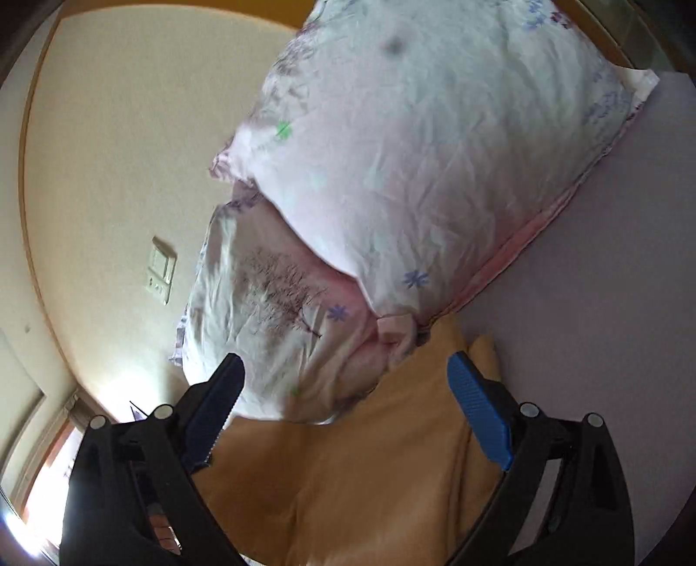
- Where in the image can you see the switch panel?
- (161, 270)
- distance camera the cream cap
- No cream cap visible
